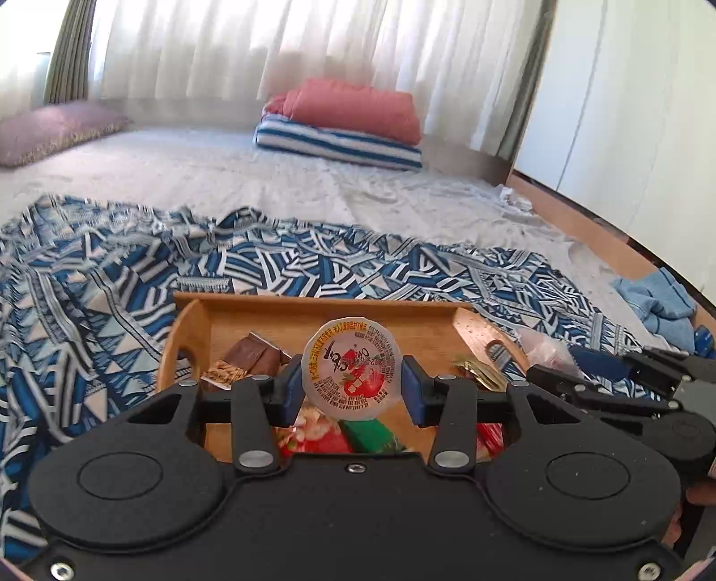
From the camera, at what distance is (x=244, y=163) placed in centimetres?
87.1

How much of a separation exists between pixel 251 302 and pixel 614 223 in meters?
1.245

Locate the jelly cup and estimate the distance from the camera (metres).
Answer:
(351, 369), 0.141 metres

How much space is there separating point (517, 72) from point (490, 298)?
157.3cm

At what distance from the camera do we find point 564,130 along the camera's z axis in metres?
1.123

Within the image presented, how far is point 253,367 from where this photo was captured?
10.33 inches

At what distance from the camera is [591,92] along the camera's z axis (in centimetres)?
94.2

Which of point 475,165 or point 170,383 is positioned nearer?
point 170,383

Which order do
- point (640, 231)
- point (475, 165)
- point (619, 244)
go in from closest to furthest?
point (640, 231) < point (619, 244) < point (475, 165)

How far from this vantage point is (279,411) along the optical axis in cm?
9.1

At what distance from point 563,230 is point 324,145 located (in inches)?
39.69

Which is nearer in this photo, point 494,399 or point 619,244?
point 494,399

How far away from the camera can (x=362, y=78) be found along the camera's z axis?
135.7cm

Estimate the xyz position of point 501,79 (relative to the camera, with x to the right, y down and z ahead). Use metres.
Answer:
(0.765, -1.064, 1.403)

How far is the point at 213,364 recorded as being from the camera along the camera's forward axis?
275mm

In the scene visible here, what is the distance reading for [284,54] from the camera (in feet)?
3.966

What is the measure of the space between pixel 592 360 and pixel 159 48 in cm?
173.9

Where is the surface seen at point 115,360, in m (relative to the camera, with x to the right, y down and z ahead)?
(-0.219, 0.072, 0.240)
